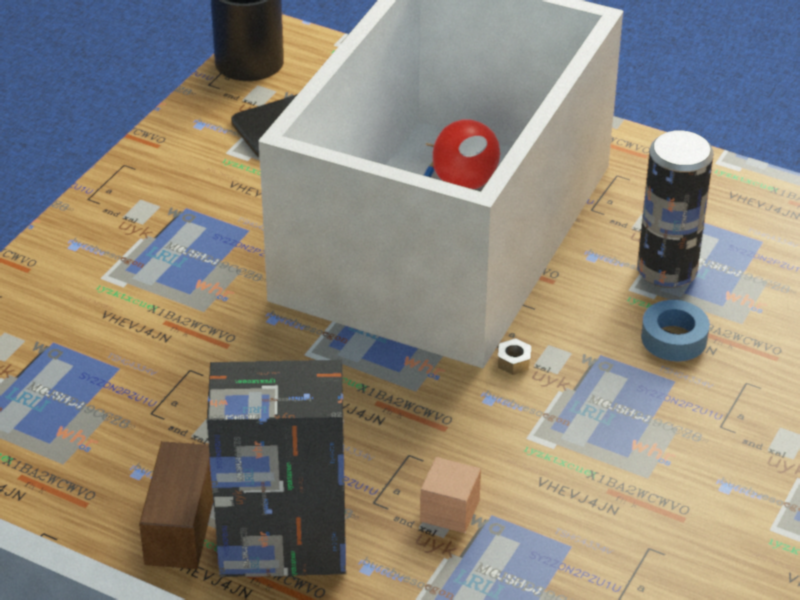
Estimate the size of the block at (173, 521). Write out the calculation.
True size ≈ 9.6 cm
Edges: (163, 566), (192, 443)
Size in the image = sqrt((192 - 163)^2 + (566 - 443)^2) = 126 px
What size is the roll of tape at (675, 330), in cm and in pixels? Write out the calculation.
True size ≈ 5.5 cm
Edges: (642, 330), (708, 330)
Size in the image = 708 - 642 = 66 px
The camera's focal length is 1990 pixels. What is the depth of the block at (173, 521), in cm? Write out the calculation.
Distance from the camera = focal length * true size / size in the image = 1990 * 9.6 / 126 = 151.6 cm
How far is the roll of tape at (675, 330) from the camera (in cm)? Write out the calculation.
Distance from the camera = focal length * true size / size in the image = 1990 * 5.5 / 66 = 165.8 cm
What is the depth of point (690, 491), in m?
1.531
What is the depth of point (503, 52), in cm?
179.3
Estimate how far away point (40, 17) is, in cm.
349.1
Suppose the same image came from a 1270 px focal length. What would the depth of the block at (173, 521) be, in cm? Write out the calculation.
Distance from the camera = focal length * true size / size in the image = 1270 * 9.6 / 126 = 96.8 cm
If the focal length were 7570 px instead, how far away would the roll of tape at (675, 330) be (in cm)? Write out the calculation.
Distance from the camera = focal length * true size / size in the image = 7570 * 5.5 / 66 = 630.8 cm
